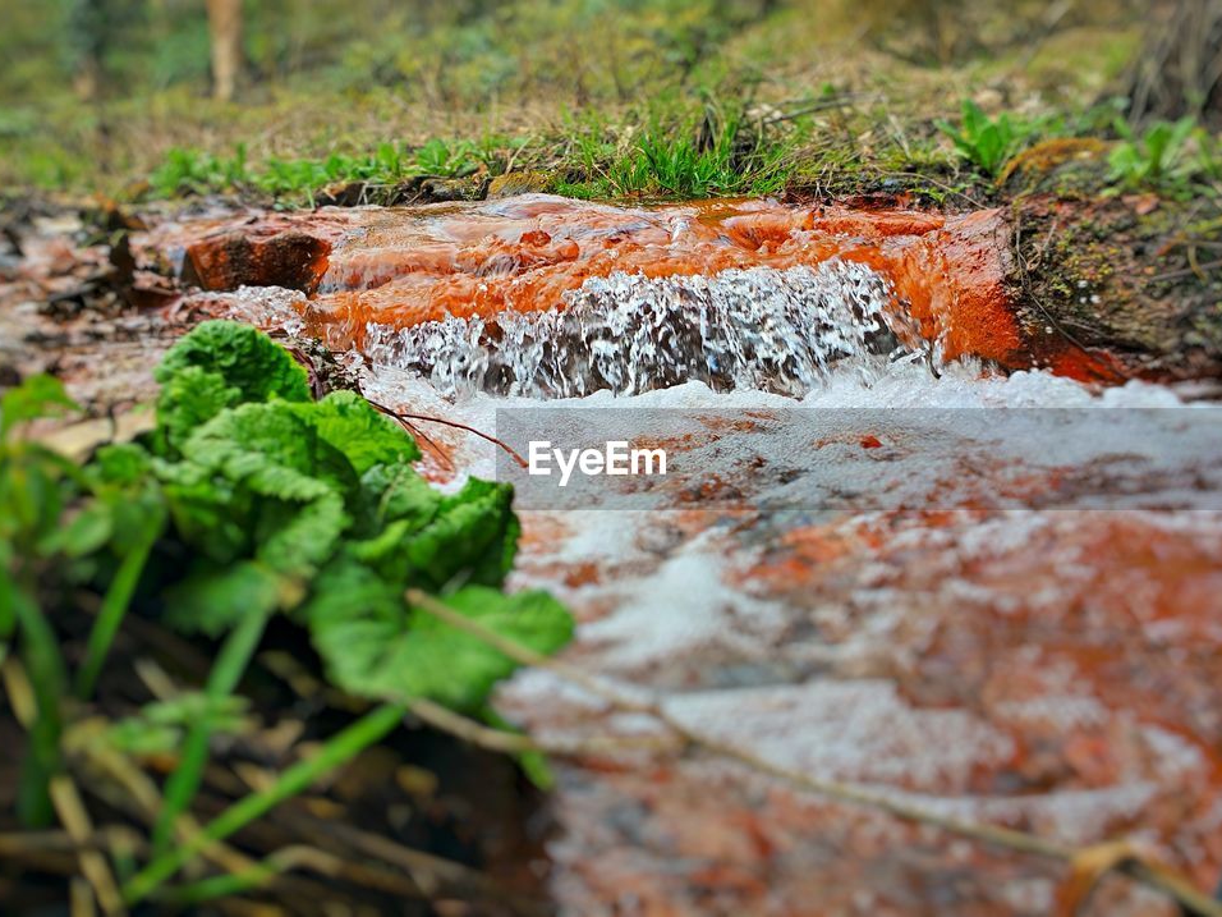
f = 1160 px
Input: How wide does the plant stem at <267, 798> measure? Report lengths in centimetres. Return JSON.
Output: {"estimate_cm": 0.5}
Input: Between the plant stem at <267, 798> and the green leaf at <421, 637>, how far is it? Report lengths in centimetres. Return JSON.
Output: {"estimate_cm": 6.0}
